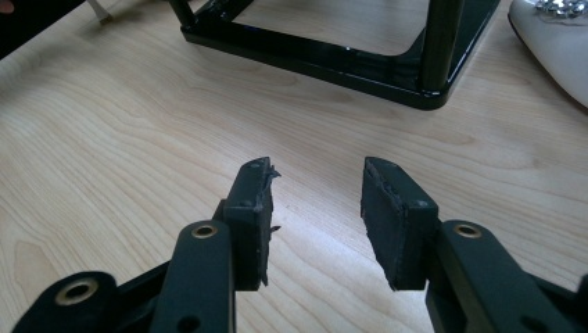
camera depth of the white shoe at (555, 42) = 171 millimetres
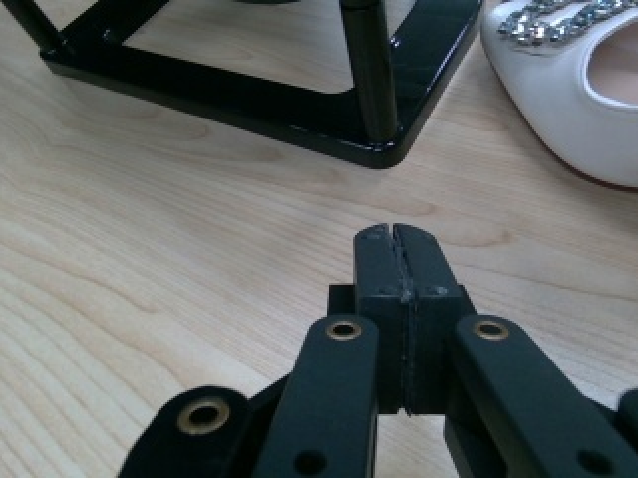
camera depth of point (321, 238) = 193 millimetres
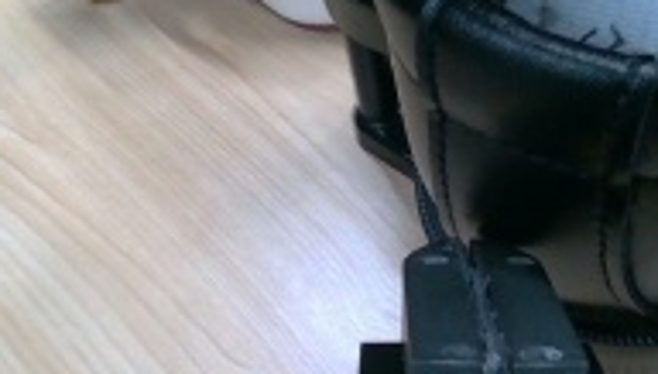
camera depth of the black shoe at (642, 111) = 72 millimetres
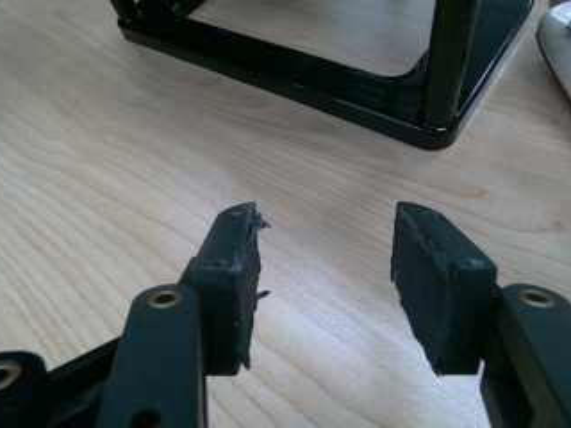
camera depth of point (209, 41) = 266 millimetres
